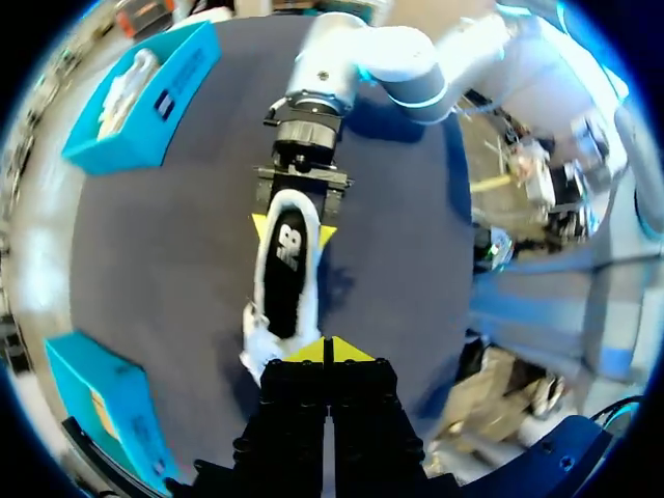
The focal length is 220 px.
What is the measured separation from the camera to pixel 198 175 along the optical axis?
1.061 ft

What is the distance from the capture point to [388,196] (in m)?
0.364

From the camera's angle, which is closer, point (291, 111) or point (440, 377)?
point (291, 111)

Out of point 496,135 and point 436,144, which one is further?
point 496,135

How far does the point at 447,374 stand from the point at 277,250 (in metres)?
0.402

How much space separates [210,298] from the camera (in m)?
0.312

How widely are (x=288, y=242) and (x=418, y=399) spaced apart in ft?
1.266

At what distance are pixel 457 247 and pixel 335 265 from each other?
0.793 feet

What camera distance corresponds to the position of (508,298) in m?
0.499

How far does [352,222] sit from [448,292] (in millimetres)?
223

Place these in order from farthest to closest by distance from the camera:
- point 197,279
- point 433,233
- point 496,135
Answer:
point 496,135 > point 433,233 > point 197,279

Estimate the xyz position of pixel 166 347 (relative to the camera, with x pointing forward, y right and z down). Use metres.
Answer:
(0.290, -0.297, 0.169)

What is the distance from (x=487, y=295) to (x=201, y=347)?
2.695 ft

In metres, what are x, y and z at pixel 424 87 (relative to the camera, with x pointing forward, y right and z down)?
(0.206, 0.125, -0.219)

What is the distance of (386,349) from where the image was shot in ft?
1.117

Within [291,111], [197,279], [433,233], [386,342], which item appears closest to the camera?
[291,111]

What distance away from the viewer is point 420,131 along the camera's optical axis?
0.389 meters

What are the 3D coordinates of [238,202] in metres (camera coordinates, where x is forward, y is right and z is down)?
(0.330, -0.150, -0.084)

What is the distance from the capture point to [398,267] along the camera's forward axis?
0.355 meters

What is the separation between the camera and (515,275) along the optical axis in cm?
53.0

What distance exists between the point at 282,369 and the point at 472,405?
6.528 feet

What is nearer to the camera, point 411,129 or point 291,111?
point 291,111

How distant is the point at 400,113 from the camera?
38.7cm
